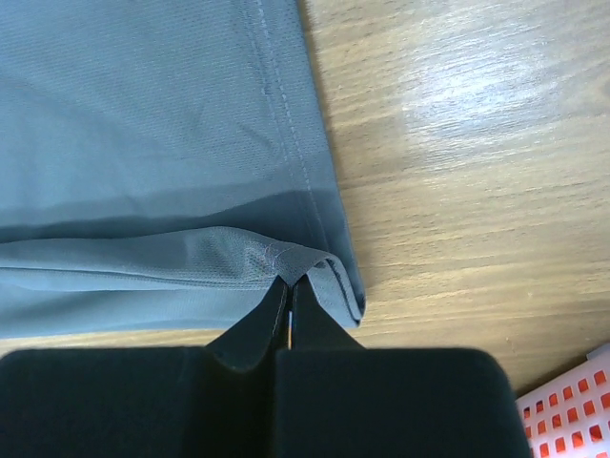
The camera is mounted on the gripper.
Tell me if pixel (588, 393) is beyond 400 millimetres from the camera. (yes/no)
no
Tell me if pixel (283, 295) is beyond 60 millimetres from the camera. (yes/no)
yes
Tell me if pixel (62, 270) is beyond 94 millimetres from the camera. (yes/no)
yes
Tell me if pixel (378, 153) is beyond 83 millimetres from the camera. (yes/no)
yes
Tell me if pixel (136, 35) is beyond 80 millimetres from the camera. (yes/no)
yes
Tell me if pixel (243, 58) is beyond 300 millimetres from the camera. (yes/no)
no
